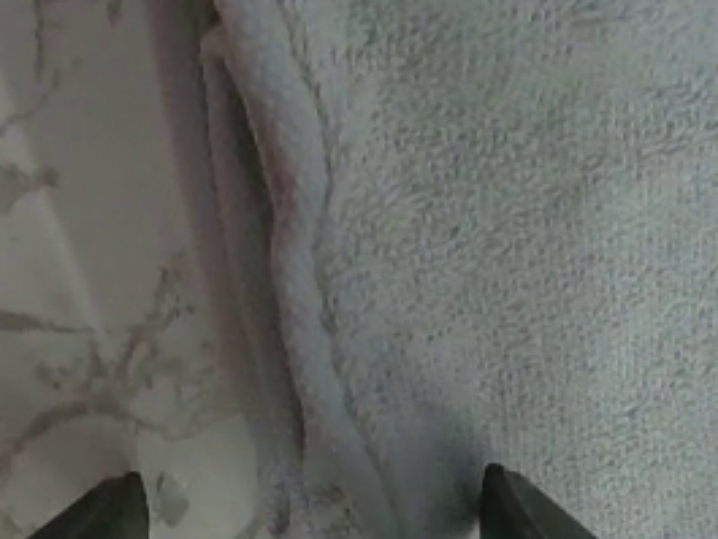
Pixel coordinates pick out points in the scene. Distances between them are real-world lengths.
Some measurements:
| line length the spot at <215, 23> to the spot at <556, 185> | 4.5 centimeters |
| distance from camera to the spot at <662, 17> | 12.8 centimeters |
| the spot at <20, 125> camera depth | 12.3 centimeters |
